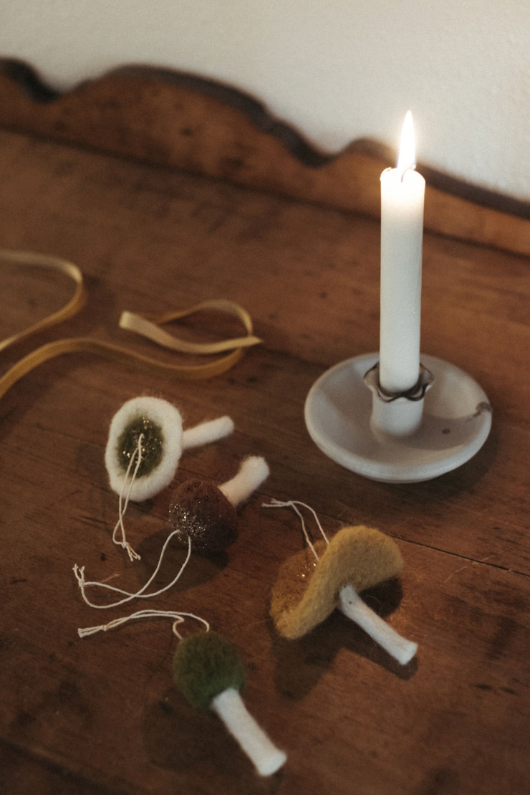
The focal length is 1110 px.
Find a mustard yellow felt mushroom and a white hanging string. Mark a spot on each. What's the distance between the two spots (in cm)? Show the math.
Mustard yellow felt mushroom: at (339, 586), depth ≈ 56.1 cm
White hanging string: at (145, 614), depth ≈ 58.1 cm
Difference in the image plane ≈ 10.2 cm
Depth difference = 58.1 - 56.1 = 2.0 cm
Total distance = √(difference in the image plane² + depth difference²) = √(10.2² + 2.0²) = 10.4 cm
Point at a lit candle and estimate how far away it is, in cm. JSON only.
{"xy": [400, 268], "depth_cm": 57.6}
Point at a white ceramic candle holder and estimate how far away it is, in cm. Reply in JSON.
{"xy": [397, 420], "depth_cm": 63.1}
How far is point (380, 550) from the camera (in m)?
0.56
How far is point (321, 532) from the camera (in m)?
0.61
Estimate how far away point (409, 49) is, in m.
0.74
